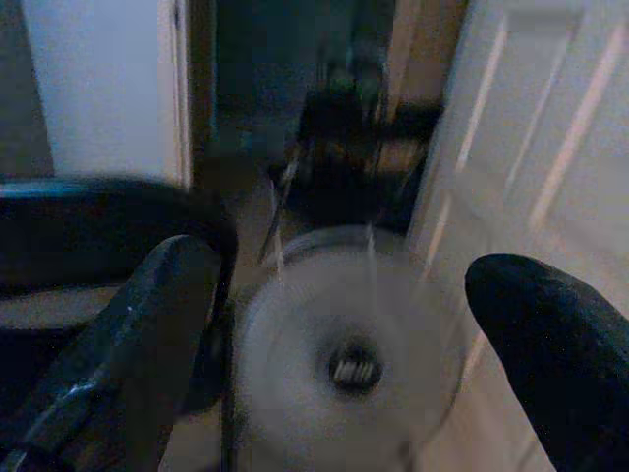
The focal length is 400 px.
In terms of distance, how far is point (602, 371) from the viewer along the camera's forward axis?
0.203 feet

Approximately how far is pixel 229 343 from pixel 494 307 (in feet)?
1.872

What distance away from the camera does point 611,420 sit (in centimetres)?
6.1

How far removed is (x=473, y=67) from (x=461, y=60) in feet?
0.191

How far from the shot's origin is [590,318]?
2.63 inches

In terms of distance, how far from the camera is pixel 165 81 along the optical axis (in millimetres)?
927

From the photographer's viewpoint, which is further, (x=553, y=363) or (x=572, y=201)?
(x=572, y=201)

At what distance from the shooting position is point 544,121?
2.364ft

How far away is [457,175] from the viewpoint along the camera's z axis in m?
0.984

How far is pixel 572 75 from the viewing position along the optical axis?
2.181 feet

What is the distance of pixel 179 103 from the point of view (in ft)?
3.129

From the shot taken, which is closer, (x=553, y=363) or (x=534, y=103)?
(x=553, y=363)

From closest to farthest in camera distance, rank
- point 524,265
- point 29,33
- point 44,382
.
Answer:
1. point 44,382
2. point 524,265
3. point 29,33

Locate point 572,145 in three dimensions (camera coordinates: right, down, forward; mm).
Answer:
(432, -145, 664)

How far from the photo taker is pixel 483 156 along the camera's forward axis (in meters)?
0.892

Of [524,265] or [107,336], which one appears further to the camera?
[524,265]

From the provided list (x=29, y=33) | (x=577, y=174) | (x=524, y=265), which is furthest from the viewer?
(x=29, y=33)

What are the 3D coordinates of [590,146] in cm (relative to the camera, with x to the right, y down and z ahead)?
(43.9, -13.6, 63.2)

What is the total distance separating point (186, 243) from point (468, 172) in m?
0.949

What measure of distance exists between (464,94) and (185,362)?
3.349 ft

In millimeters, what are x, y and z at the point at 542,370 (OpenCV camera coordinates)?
(43, 26, 76)

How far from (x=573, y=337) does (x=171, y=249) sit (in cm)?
7.7

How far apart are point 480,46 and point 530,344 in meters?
0.993
